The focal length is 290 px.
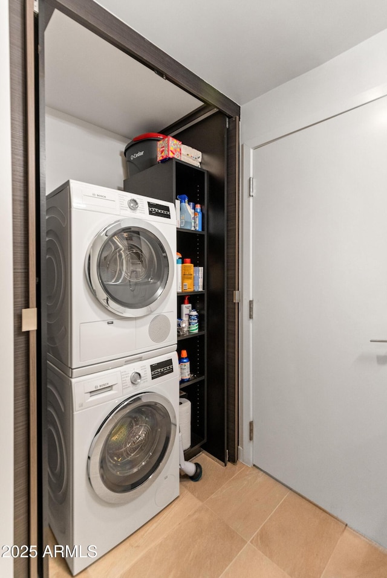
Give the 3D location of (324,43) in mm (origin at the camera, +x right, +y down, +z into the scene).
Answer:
(638, -1196, 1425)

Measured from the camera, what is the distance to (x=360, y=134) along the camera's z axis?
56.5 inches

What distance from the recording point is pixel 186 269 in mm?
1934

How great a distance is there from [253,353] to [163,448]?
788mm

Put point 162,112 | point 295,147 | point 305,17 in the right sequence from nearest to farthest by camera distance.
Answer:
point 305,17, point 295,147, point 162,112

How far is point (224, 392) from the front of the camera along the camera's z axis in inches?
78.5

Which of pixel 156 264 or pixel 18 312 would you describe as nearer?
pixel 18 312

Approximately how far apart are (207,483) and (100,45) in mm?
2484

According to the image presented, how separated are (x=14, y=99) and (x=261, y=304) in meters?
1.56

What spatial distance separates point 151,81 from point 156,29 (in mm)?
305

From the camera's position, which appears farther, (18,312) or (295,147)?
(295,147)

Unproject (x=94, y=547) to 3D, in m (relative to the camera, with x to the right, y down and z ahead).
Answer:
(-0.45, 1.18, 1.33)

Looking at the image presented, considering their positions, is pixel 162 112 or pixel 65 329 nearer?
pixel 65 329

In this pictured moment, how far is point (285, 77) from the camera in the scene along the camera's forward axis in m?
1.67

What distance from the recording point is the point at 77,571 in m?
1.27

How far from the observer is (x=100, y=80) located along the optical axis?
1.65 m

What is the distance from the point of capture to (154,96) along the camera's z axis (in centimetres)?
180

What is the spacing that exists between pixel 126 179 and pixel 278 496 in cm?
234

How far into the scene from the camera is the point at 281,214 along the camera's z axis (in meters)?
1.75

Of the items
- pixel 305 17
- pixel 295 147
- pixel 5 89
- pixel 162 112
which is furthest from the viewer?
pixel 162 112

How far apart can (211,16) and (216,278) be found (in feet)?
4.41

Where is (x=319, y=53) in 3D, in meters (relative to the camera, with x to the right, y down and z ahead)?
(0.64, -1.20, 1.49)

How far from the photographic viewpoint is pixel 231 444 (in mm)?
2012
